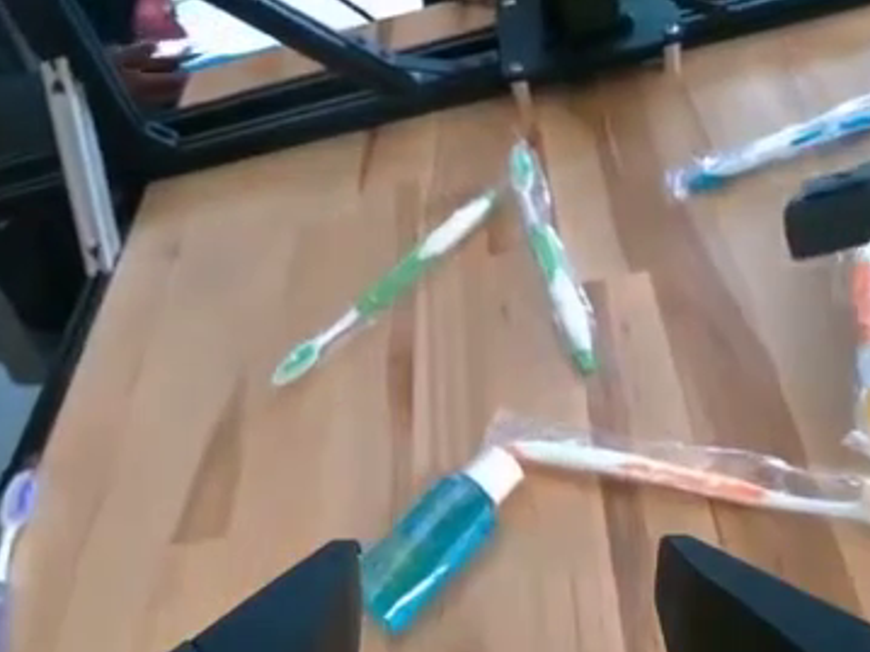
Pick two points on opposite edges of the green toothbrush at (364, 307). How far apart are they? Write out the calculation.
True size ≈ 18.5 cm
Edge pixels: (273, 385), (497, 195)
Size in pixels = √((497 - 273)² + (385 - 195)²) = 294 px
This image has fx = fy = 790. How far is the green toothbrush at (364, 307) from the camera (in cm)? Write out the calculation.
Distance = focal length × true size / size in pixels = 790 × 18.5 / 294 = 49.7 cm
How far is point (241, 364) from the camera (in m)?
0.466
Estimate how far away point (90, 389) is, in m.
0.488
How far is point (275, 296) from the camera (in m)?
0.499
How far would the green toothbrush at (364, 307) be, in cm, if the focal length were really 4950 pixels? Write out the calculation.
Distance = focal length × true size / size in pixels = 4950 × 18.5 / 294 = 311.5 cm
